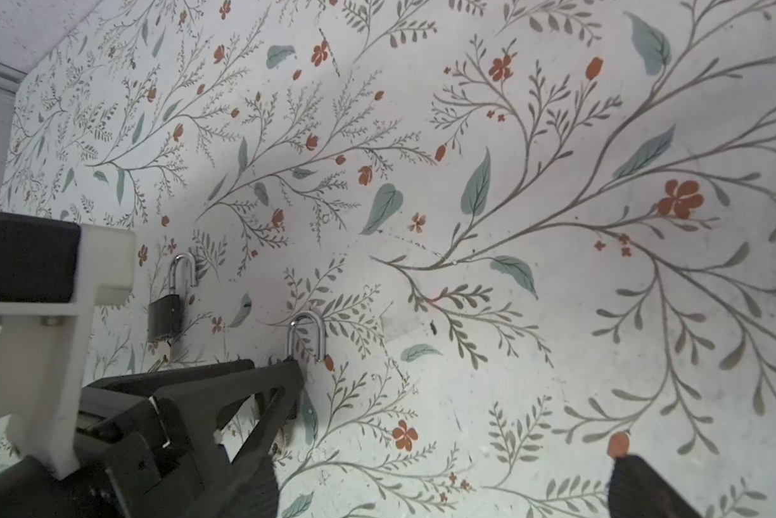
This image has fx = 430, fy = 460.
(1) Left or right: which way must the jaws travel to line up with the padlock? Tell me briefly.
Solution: left
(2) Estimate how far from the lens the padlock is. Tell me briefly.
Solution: Approximately 32.3 centimeters.
